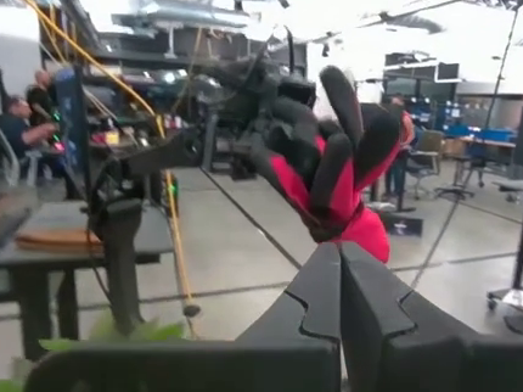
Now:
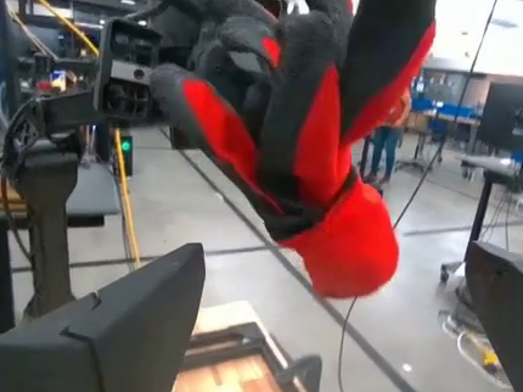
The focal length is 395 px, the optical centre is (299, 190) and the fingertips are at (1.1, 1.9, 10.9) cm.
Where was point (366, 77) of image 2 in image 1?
[369, 158]
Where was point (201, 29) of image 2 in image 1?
[259, 108]
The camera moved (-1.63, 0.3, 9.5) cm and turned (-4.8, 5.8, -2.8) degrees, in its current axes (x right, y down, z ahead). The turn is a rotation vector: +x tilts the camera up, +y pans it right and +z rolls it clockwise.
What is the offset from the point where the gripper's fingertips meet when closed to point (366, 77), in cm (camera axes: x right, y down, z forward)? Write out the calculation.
Match in image 1: (369, 158)
Lens distortion: small
Without the rotation = (369, 158) rotated by (4.8, -5.8, 2.8) degrees = (331, 127)
Disparity in y = 127 - 77 = 50 px
Pixels from centre = 127 - 190 = -63 px
Depth = (focal length · move down - pixels from centre · move ahead) / disparity = (395 · 0.3 - (-63) · 9.5) / 50 = (118.5 - (-598.5)) / 50 = 717 / 50 = 14.3 cm
Right of the camera = (x - centre x) · depth / focal length = (366 - 299) · 14.3 / 395 = 2.4 cm
Down from the camera = (y - centre y) · depth / focal length = (77 - 190) · 14.3 / 395 = -4.1 cm
Offset = (right, down, depth) - fingertips = (2.4, -4.1, 14.3) - (1.1, 1.9, 10.9) = (1.3, -6.0, 3.4) cm
Between the fingers? no
